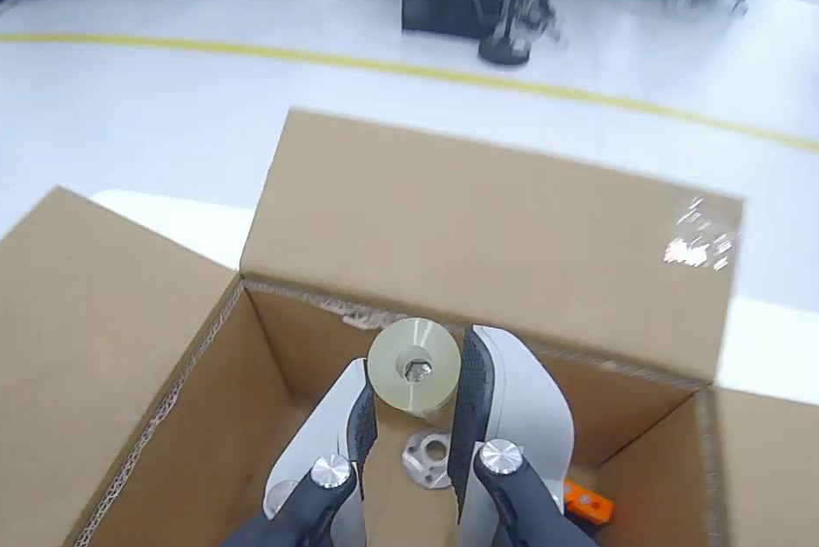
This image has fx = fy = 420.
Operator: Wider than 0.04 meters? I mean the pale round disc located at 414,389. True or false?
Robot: False
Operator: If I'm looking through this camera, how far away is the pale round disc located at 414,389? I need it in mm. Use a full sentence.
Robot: The pale round disc located at 414,389 appears at a camera distance of 121 millimeters.
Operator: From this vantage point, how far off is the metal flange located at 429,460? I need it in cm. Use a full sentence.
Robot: The z-distance from the camera to the metal flange located at 429,460 is 36.4 centimeters.
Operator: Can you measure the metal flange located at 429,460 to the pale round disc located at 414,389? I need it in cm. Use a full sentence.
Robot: A straight line from the metal flange located at 429,460 to the pale round disc located at 414,389 would be 26.1 centimeters long.
